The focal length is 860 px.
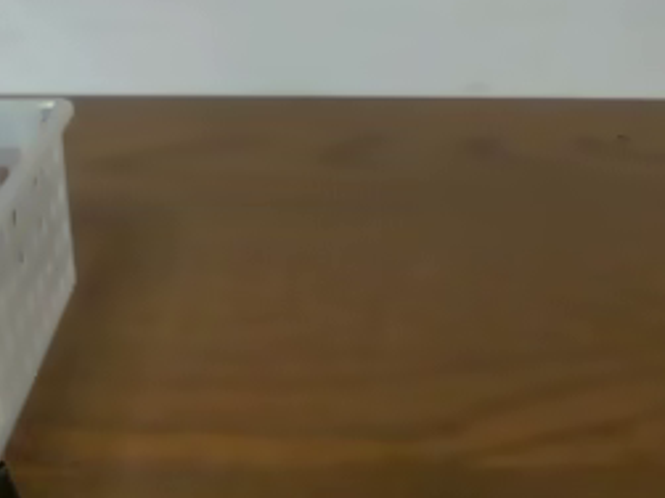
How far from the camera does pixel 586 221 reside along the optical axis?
1.564 ft

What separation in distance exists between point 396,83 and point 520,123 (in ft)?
0.314

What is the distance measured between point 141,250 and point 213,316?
0.071 meters

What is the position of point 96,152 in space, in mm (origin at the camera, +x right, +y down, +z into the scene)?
(-146, -61, 552)

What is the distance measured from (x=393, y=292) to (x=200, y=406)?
0.113 m

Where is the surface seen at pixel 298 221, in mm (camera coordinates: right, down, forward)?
(-18, -16, 481)

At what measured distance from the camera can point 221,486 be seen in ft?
1.066

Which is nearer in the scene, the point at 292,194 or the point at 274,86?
the point at 292,194

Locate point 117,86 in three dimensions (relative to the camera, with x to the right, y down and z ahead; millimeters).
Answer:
(-152, -117, 625)

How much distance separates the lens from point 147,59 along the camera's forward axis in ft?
2.010

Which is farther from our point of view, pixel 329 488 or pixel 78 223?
pixel 78 223

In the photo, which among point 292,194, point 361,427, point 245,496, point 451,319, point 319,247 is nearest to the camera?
point 245,496

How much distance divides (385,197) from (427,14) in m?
0.162

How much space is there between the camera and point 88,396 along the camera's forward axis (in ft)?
1.204

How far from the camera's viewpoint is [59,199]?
391 millimetres

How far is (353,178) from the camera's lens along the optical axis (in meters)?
0.522

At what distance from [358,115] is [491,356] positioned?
0.262 metres

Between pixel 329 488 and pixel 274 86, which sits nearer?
pixel 329 488

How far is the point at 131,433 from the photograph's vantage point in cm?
34.9

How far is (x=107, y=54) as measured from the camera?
24.10 inches

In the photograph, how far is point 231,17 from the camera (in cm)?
59.4

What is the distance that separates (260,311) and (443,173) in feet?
0.552

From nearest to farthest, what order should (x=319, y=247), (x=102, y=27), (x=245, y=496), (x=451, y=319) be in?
(x=245, y=496) → (x=451, y=319) → (x=319, y=247) → (x=102, y=27)
